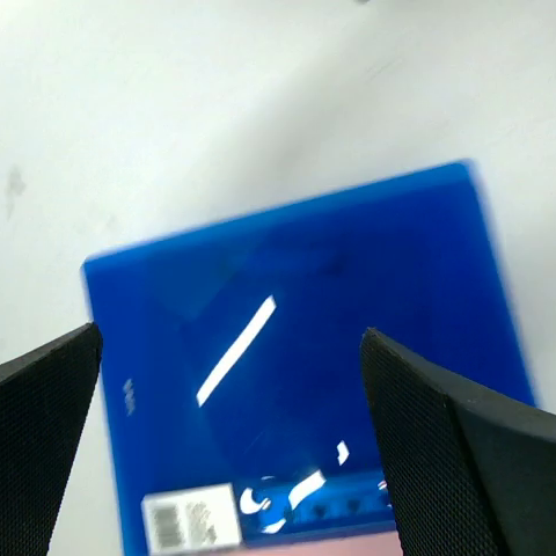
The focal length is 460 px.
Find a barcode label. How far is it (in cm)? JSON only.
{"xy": [183, 520], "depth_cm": 33.4}
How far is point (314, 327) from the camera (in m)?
0.34
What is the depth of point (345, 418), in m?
0.33
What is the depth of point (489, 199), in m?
0.32
